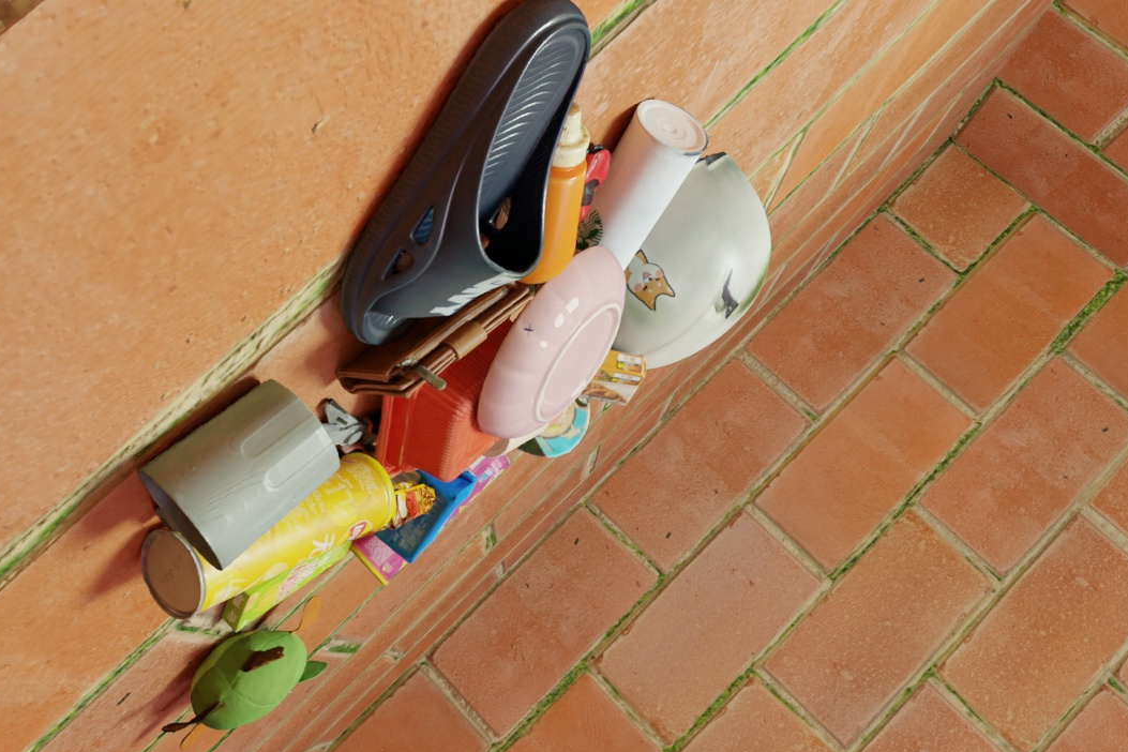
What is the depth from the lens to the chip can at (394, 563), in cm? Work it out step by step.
Edge pixels: (378, 580), (507, 456)
Actual size parallel to the image plane ≈ 21.4 cm
Size in pixels = √((507 − 378)² + (580 − 456)²) = 179 px
Focal length ≈ 980 px
Distance = focal length × actual size / size in pixels = 980 × 21.4 / 179 = 117.2 cm
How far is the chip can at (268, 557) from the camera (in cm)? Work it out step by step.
Edge pixels: (145, 583), (393, 485)
Actual size parallel to the image plane ≈ 21.4 cm
Size in pixels = √((393 − 145)² + (583 − 485)²) = 267 px
Distance = focal length × actual size / size in pixels = 980 × 21.4 / 267 = 78.5 cm
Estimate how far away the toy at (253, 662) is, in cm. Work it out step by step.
Edge pixels: (167, 734), (322, 661)
Actual size parallel to the image plane ≈ 19.2 cm
Size in pixels = √((322 − 167)² + (734 − 661)²) = 171 px
Distance = focal length × actual size / size in pixels = 980 × 19.2 / 171 = 110.0 cm
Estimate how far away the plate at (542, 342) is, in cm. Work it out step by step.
Edge pixels: (615, 256), (489, 434)
Actual size parallel to the image plane ≈ 18.9 cm
Size in pixels = √((615 − 489)² + (434 − 256)²) = 218 px
Distance = focal length × actual size / size in pixels = 980 × 18.9 / 218 = 85.0 cm
